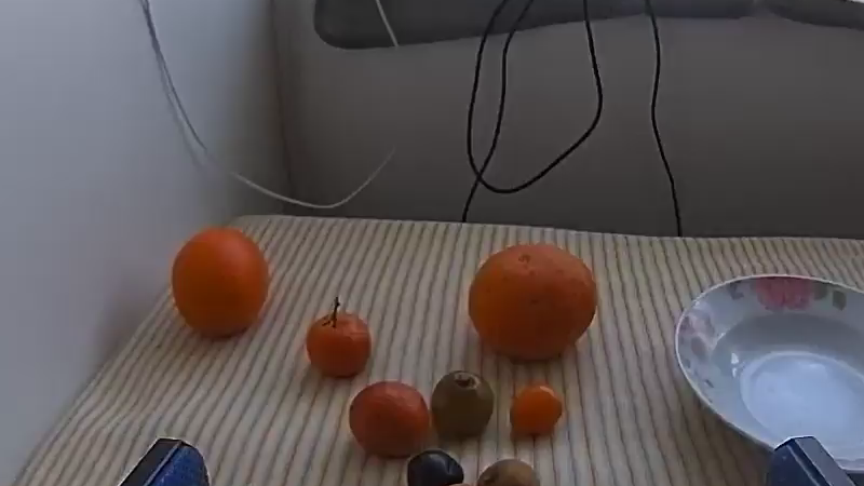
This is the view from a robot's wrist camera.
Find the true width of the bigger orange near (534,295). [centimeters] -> 7.4 centimeters.
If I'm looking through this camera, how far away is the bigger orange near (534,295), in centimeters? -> 36.8 centimeters.
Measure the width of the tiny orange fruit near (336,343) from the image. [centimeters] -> 3.9 centimeters.
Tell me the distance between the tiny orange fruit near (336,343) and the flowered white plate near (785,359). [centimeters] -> 26.8 centimeters.
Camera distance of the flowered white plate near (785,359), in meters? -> 0.373 meters.
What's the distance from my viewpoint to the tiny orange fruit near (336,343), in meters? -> 0.363 meters.
